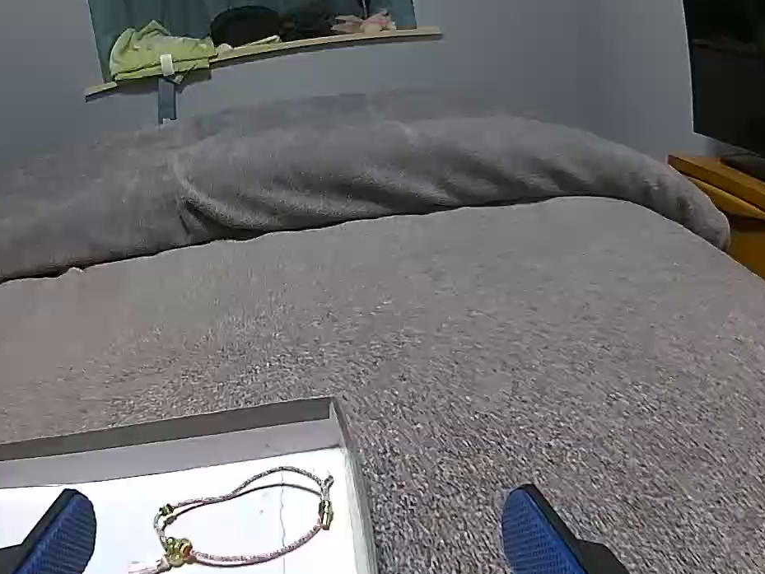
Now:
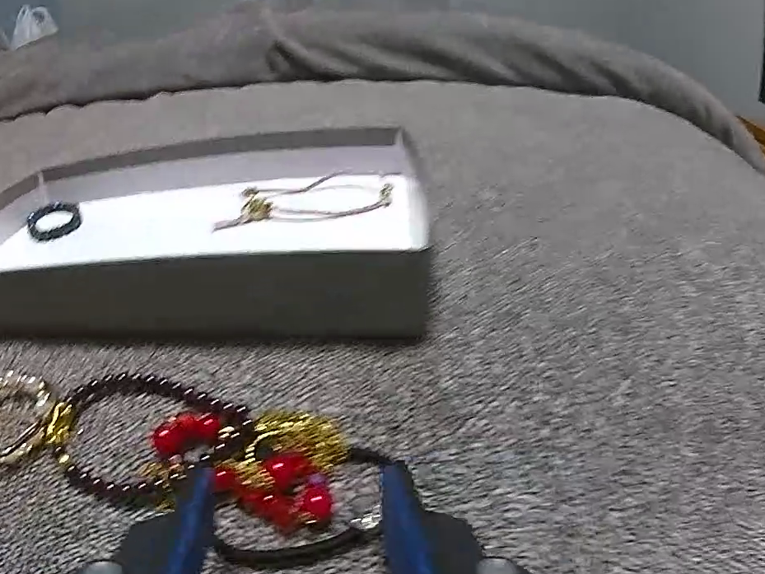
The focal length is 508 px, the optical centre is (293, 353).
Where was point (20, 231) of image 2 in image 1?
out of view
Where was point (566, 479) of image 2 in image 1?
out of view
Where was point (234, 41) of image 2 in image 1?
[143, 199]
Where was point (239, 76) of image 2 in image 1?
[152, 242]
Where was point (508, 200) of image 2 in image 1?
[473, 473]
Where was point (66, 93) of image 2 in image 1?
out of view
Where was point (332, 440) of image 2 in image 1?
out of view
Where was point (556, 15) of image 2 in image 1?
[473, 80]
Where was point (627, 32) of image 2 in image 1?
[546, 82]
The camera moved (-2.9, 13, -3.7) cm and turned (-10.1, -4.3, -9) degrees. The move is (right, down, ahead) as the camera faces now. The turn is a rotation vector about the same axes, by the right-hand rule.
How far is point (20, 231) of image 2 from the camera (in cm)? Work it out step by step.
In image 1: out of view, so can't triangulate
Depth ≈ 34.4 cm
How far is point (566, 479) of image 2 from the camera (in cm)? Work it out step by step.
In image 1: out of view, so can't triangulate
Depth ≈ 13.6 cm
